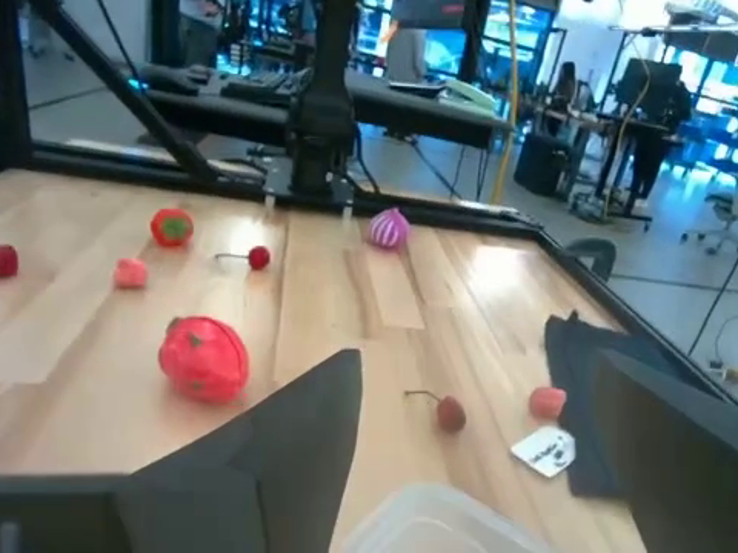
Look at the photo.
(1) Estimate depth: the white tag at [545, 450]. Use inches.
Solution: 13.9in
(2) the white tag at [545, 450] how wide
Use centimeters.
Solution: 3.4cm
